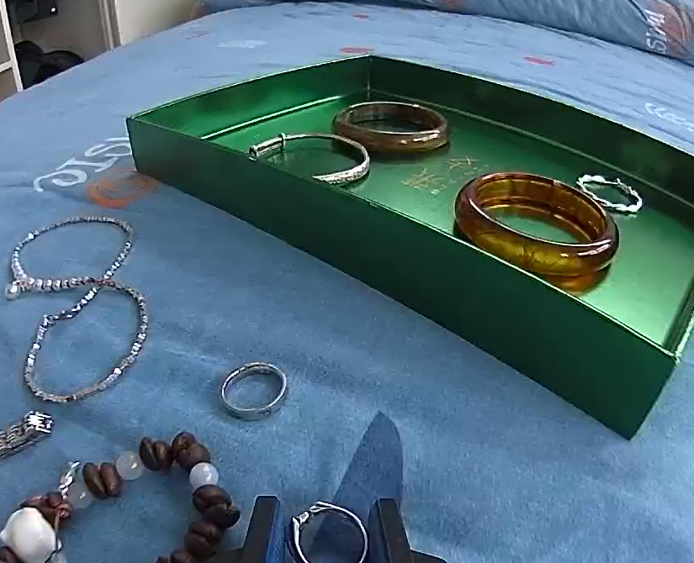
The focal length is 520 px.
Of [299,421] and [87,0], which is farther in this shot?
[87,0]

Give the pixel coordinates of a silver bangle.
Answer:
(323, 156)

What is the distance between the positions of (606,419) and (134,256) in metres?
0.199

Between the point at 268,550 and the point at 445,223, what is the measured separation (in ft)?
0.577

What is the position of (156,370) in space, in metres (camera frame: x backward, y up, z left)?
(-0.162, -0.028, 0.063)

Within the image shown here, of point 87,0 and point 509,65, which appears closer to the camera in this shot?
point 509,65

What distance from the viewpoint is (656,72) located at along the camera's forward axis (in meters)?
0.760

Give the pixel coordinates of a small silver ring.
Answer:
[330, 543]

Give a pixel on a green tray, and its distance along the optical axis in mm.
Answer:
[397, 275], 182 mm

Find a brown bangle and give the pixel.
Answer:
[391, 127]

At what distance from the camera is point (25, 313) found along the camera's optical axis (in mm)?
196

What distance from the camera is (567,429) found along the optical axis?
140mm

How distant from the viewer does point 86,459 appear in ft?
0.445

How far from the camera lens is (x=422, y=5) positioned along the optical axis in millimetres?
1134

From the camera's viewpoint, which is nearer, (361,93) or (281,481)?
(281,481)

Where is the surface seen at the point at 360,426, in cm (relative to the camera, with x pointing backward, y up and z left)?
(-14.2, -4.1, -0.4)

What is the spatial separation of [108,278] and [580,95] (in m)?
0.497

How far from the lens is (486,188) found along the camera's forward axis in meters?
0.239

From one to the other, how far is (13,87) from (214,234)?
1.356m

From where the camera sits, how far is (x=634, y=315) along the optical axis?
187 mm

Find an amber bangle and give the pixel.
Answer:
(536, 223)

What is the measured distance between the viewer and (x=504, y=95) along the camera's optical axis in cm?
34.3

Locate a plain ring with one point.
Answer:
[252,391]
